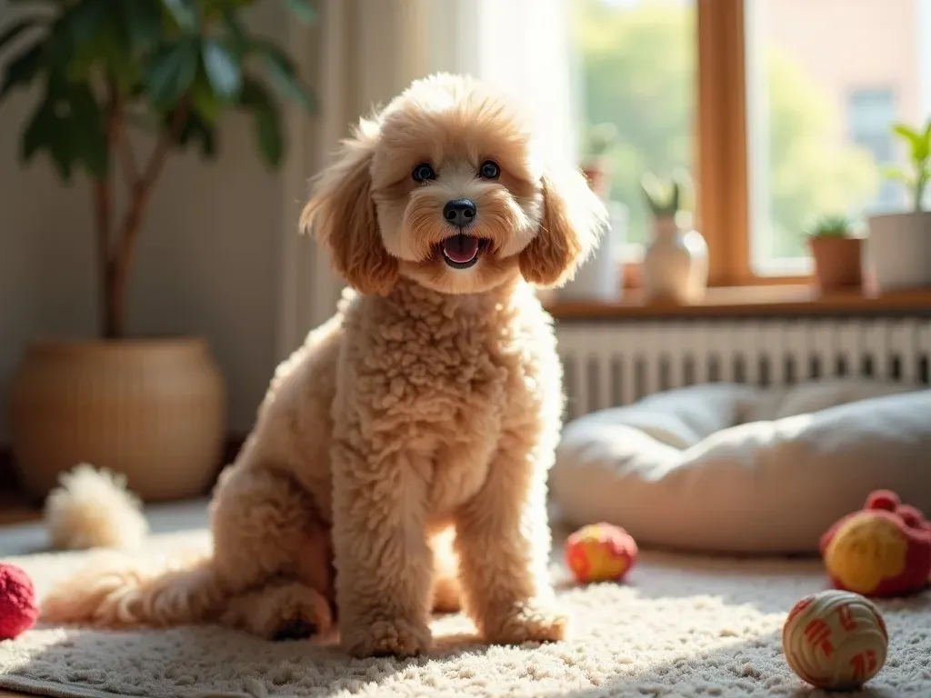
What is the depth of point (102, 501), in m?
2.516
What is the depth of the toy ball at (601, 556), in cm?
212.3
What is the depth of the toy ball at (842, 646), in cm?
138.8
